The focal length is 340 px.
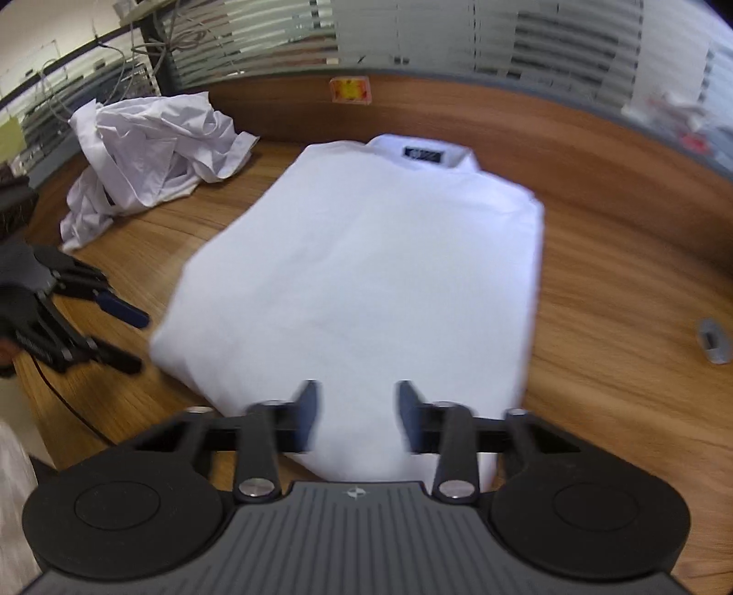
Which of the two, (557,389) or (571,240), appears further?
(571,240)

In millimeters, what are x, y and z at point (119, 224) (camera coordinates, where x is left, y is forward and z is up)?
(404, 493, 145)

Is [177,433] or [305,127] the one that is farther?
[305,127]

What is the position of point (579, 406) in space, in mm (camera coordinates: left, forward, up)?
(-179, 216, -78)

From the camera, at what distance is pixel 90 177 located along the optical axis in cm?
45.2

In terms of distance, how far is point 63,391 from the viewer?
30.9 centimetres

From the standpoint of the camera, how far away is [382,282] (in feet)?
0.936

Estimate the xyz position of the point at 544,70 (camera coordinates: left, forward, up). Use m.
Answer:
(-0.215, 0.267, 0.262)

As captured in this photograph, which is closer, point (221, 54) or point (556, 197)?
point (556, 197)

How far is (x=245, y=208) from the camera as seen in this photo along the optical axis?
432 mm

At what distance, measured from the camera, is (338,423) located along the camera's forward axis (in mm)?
217

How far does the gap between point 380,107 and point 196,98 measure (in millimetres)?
313

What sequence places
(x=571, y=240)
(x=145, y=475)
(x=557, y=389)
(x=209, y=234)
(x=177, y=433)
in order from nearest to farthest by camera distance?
1. (x=145, y=475)
2. (x=177, y=433)
3. (x=557, y=389)
4. (x=571, y=240)
5. (x=209, y=234)

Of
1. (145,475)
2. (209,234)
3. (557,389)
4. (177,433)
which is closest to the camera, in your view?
(145,475)

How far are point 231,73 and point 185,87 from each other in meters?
0.165

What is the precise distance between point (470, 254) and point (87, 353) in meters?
0.321

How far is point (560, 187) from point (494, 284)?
19.6cm

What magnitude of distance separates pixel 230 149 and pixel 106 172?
0.708ft

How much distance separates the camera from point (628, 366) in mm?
221

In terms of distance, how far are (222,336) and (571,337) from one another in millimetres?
292

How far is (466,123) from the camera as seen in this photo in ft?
1.163

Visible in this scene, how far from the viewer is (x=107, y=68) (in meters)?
0.451

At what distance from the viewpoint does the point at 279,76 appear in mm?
457
